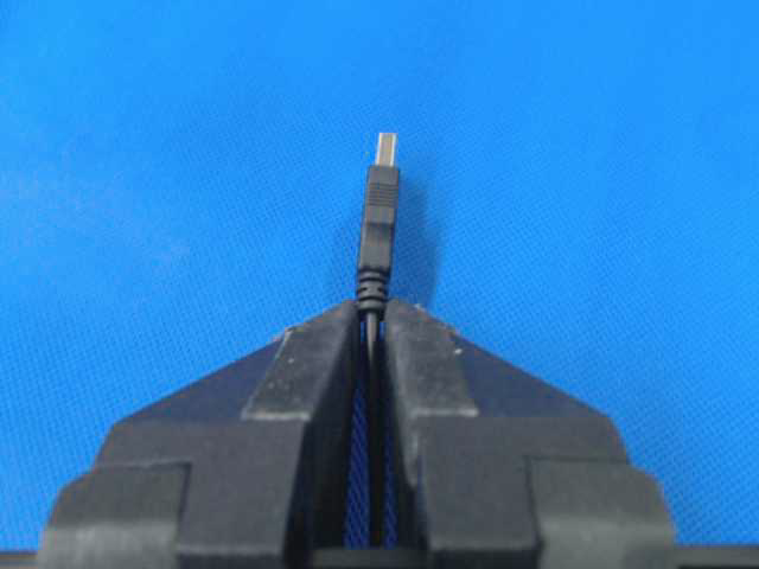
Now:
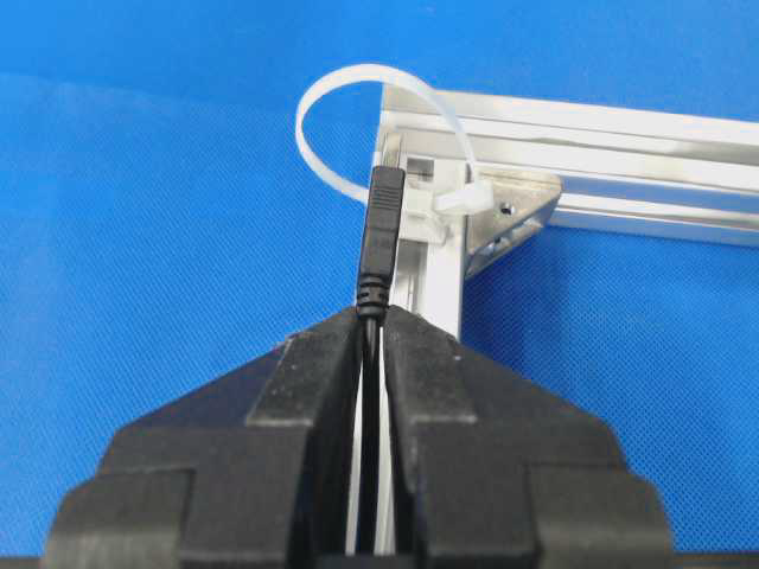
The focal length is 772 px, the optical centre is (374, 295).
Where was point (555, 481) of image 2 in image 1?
on the gripper
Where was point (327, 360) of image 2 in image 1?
on the gripper
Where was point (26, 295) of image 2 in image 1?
[497, 31]
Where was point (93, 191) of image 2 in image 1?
out of view
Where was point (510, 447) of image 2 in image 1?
on the gripper
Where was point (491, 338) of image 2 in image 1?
out of view
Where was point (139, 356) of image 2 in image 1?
[625, 101]
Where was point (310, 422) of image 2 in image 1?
on the gripper
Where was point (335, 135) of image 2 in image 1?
out of view
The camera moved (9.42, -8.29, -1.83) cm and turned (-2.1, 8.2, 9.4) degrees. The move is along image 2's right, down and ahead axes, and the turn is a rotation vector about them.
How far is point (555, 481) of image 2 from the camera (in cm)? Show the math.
Same point in image 1: it moves with the camera, so can't triangulate
Estimated depth ≈ 8.0 cm
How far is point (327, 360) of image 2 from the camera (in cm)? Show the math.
Same point in image 1: it moves with the camera, so can't triangulate
Estimated depth ≈ 12.1 cm
